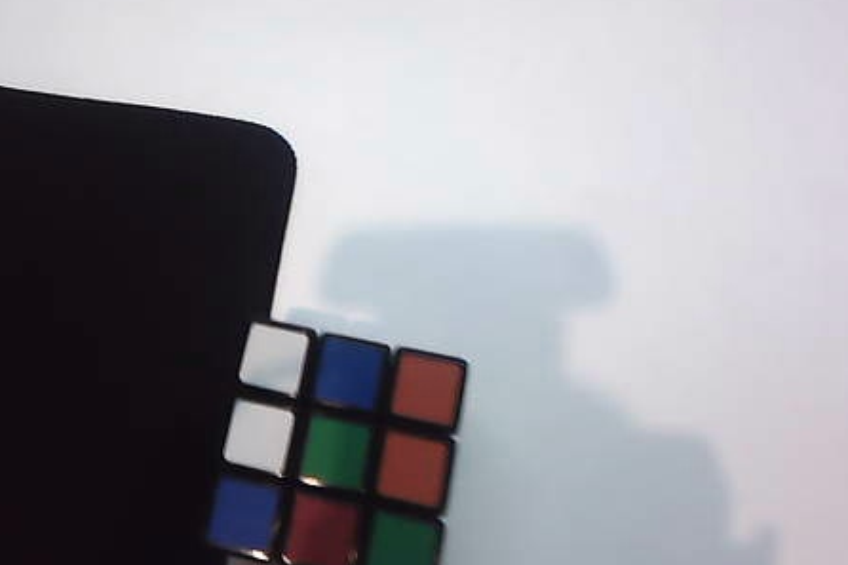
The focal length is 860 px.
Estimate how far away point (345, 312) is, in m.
0.275
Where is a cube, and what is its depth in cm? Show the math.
Position in the image: (337, 453)
Edges: (330, 486), (342, 418)
Size in the image = √((342 − 330)² + (486 − 418)²) = 69 px
Actual size ≈ 1.6 cm
Distance = focal length × actual size / size in the image = 860 × 1.6 / 69 = 19.9 cm
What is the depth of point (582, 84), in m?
0.285
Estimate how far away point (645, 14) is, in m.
0.288
